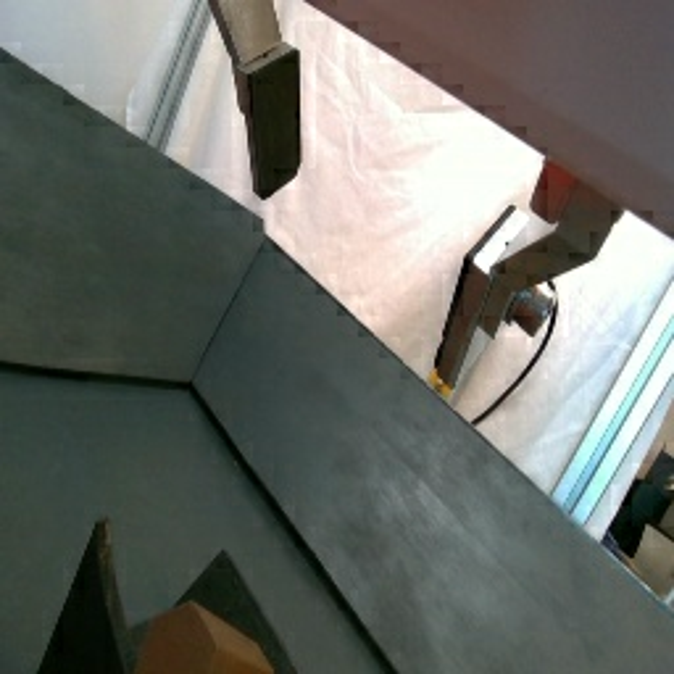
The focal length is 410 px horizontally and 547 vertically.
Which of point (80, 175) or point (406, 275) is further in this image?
point (406, 275)

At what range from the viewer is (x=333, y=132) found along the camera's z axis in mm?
755

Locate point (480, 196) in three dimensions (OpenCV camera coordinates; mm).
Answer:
(227, -162, 614)

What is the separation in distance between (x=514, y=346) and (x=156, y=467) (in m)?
0.44

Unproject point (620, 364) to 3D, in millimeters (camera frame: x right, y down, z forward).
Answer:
(333, 21, 466)

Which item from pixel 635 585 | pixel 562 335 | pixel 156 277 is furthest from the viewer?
pixel 562 335

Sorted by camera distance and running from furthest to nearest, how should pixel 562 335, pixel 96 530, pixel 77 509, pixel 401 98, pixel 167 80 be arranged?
pixel 167 80 → pixel 401 98 → pixel 562 335 → pixel 77 509 → pixel 96 530

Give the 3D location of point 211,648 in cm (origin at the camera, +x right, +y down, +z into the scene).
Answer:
(-4.4, 8.7, 15.3)

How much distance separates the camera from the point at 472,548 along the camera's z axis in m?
0.38

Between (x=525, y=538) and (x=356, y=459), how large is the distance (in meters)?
0.17

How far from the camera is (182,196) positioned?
50.2 cm

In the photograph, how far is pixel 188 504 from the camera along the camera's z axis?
34.8 cm

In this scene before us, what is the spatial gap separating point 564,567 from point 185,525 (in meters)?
0.34

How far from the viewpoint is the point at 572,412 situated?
1.594 feet

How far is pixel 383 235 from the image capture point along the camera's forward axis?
671mm

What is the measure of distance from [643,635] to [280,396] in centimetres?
37.2

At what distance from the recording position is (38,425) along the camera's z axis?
1.019ft

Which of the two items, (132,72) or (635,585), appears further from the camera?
(132,72)

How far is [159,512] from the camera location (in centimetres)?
32.1

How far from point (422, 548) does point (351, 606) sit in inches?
3.06

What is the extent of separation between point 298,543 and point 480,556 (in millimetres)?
169

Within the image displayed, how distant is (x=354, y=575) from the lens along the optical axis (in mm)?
369

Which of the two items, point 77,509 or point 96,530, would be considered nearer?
point 96,530
